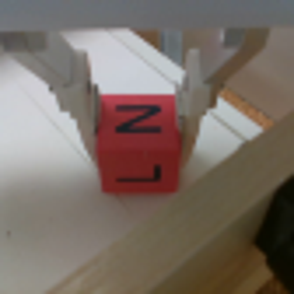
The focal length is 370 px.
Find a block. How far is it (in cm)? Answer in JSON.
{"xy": [138, 148], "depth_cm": 17.0}
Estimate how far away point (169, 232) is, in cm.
9.0
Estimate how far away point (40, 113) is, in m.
0.208
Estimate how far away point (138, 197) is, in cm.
17.4
